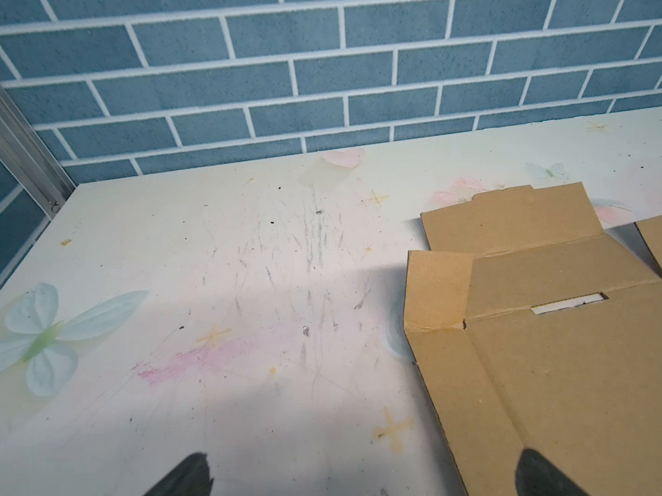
Input: How much distance separates the camera from the spot at pixel x=660, y=334?
Output: ~18.4 cm
Input: how much deeper in the frame is the spot at pixel x=484, y=213 than the spot at pixel x=523, y=283
Output: ~4.1 cm
Input: Measure the spot at pixel x=543, y=59 to the spot at pixel x=117, y=489, straight line.
Output: ~58.7 cm
Input: Is the spot at pixel x=117, y=489 or the spot at pixel x=499, y=176 the nearer one?
Output: the spot at pixel x=117, y=489
Input: Say whether the spot at pixel x=543, y=59 sits closer to the lens than the spot at pixel x=547, y=375 does.
Output: no
Input: For the log: distance between the spot at pixel x=547, y=375 and the spot at pixel x=523, y=283?
Output: ~7.5 cm
Input: Not the pixel distance, the real one: how far is the spot at pixel x=499, y=176 from the spot at pixel x=484, y=213?
Output: ~9.9 cm
